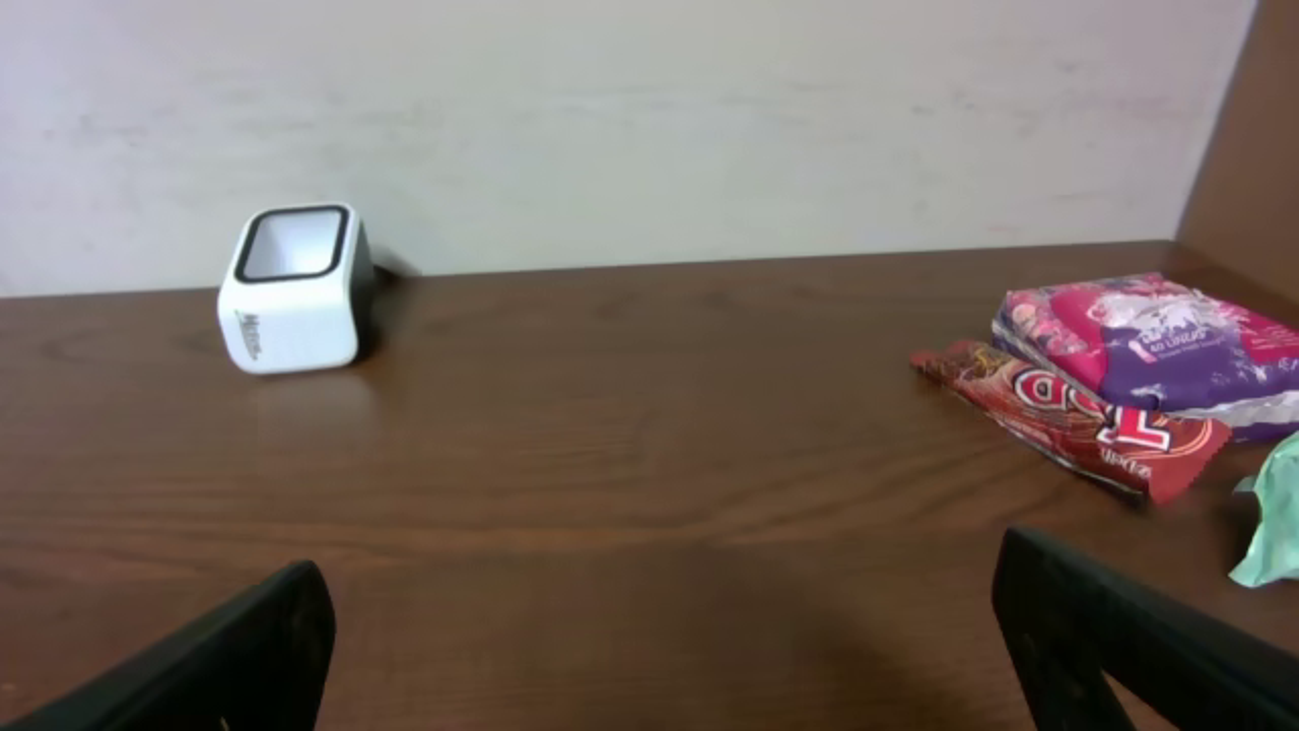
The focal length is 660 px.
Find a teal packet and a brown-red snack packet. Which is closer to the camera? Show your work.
Teal packet: at (1273, 530), depth ≈ 28.4 cm
Brown-red snack packet: at (1133, 447), depth ≈ 31.3 cm
Compare the depths: 28.4 < 31.3
Answer: teal packet
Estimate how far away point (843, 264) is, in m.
0.608
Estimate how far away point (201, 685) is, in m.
0.070
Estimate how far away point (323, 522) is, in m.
0.343
